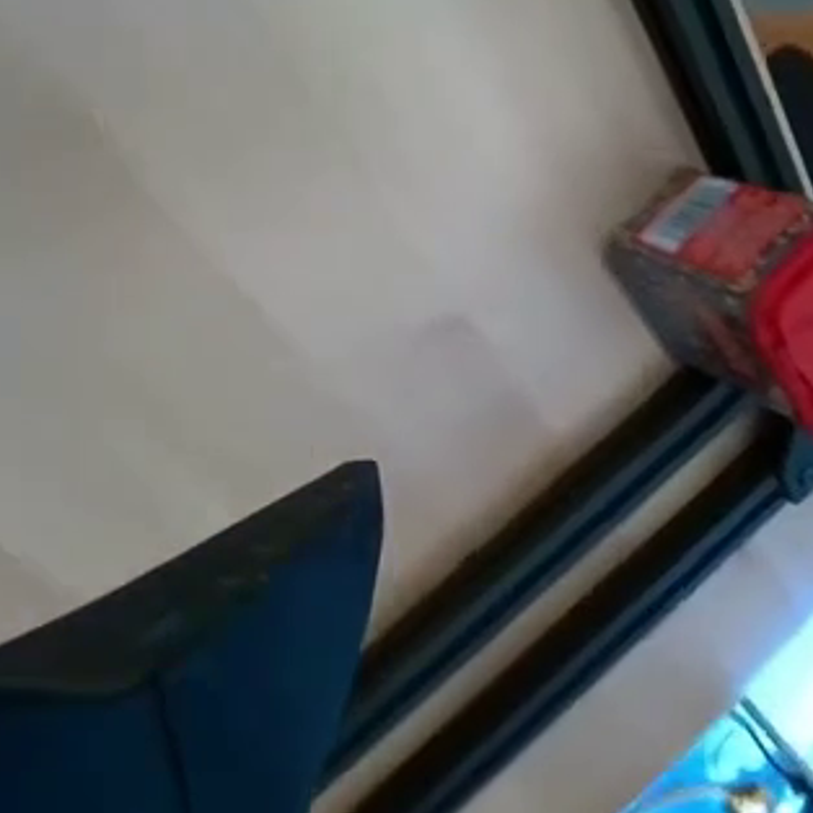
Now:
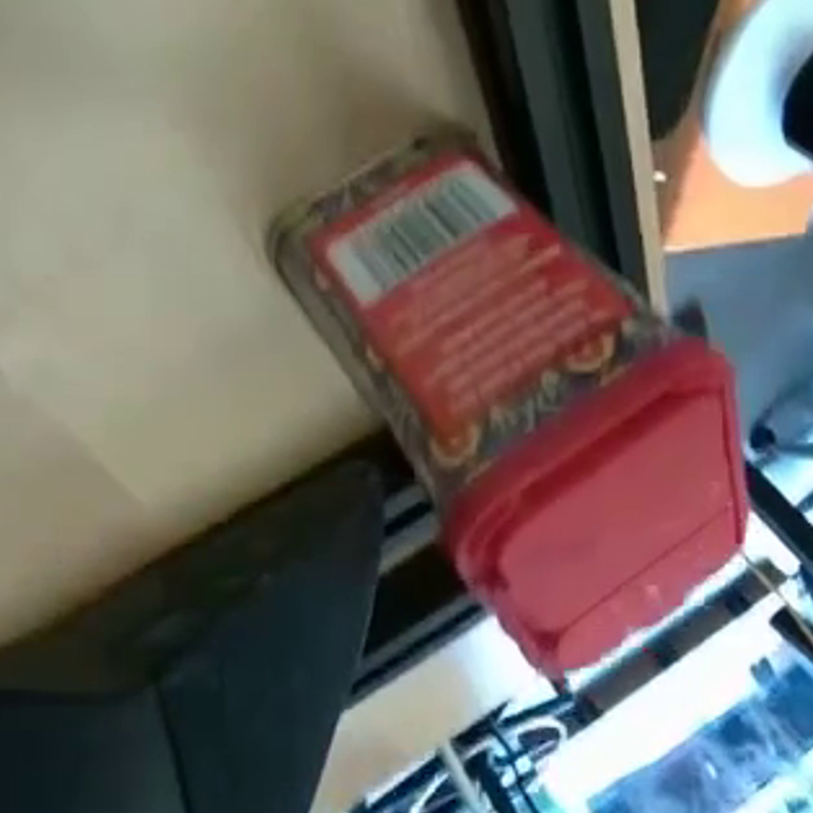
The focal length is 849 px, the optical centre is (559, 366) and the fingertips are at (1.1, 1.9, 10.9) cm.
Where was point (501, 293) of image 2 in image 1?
[742, 219]
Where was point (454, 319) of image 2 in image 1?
[721, 237]
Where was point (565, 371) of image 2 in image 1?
[788, 234]
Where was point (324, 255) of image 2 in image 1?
[640, 239]
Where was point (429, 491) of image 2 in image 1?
[734, 312]
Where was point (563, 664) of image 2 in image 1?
out of view
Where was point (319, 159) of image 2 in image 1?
[622, 198]
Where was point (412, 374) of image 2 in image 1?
[709, 263]
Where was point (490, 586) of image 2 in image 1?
[775, 348]
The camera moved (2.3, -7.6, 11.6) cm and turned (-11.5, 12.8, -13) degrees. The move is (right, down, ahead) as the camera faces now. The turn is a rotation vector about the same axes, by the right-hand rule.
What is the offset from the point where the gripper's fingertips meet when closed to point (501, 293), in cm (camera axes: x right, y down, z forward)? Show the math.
Match in image 1: (742, 219)
Lens distortion: small
Corrected for the turn = (742, 219) rotated by (11.5, -12.8, 13) degrees = (604, 68)
Shift in y = 68 - 293 = -225 px
Pixels from centre = 68 - 366 = -298 px
Depth = (focal length * move down - pixels from centre * move ahead) / shift = (849 * (-7.6) - (-298) * 11.6) / (-225) = (-6452.4 - (-3456.8)) / (-225) = -2995.6 / (-225) = 13.3 cm
Right of the camera = (x - centre x) * depth / focal length = (501 - 559) * 13.3 / 849 = -0.9 cm
Down from the camera = (y - centre y) * depth / focal length = (293 - 366) * 13.3 / 849 = -1.1 cm
From the fingertips = (right, down, depth) - fingertips = (-0.9, -1.1, 13.3) - (1.1, 1.9, 10.9) = (-2.0, -3.0, 2.4) cm
Would the fingertips close on that exact spot? no
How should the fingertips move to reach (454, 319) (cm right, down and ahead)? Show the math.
Match in image 1: (721, 237)
Lens distortion: small
Corrected for the turn = (721, 237) rotated by (11.5, -12.8, 13) degrees = (579, 80)
Shift in y = 80 - 319 = -239 px
Pixels from centre = 80 - 366 = -286 px
Depth = (focal length * move down - pixels from centre * move ahead) / shift = (849 * (-7.6) - (-286) * 11.6) / (-239) = (-6452.4 - (-3317.6)) / (-239) = -3134.8 / (-239) = 13.1 cm
Right of the camera = (x - centre x) * depth / focal length = (454 - 559) * 13.1 / 849 = -1.6 cm
Down from the camera = (y - centre y) * depth / focal length = (319 - 366) * 13.1 / 849 = -0.7 cm
From the fingertips = (right, down, depth) - fingertips = (-1.6, -0.7, 13.1) - (1.1, 1.9, 10.9) = (-2.7, -2.6, 2.2) cm
Would the fingertips close on that exact spot? no
